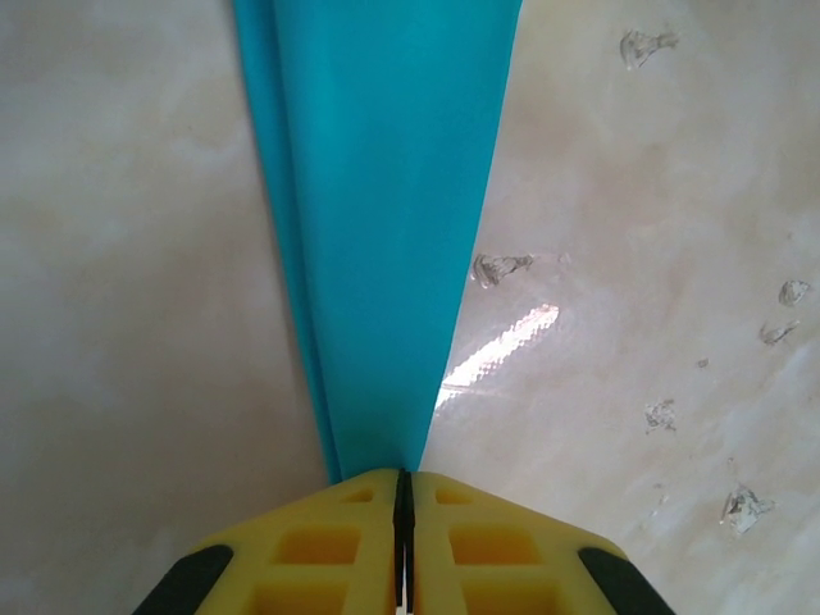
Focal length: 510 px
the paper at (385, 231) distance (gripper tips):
0.049 meters
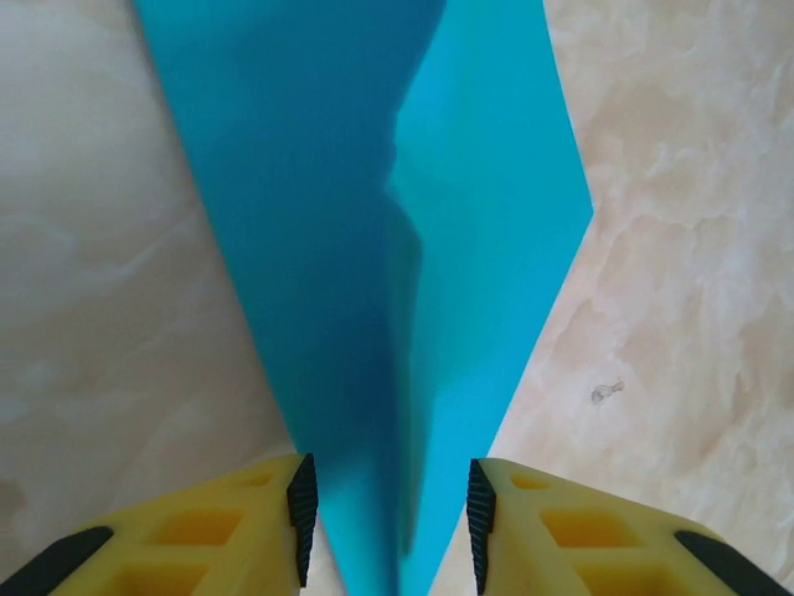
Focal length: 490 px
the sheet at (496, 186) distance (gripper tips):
0.074 meters
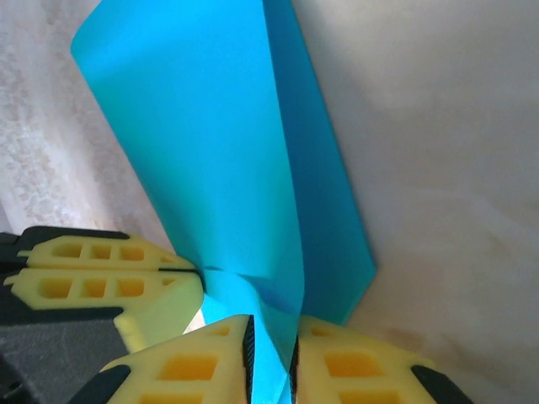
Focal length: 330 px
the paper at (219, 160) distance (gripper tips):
0.053 meters
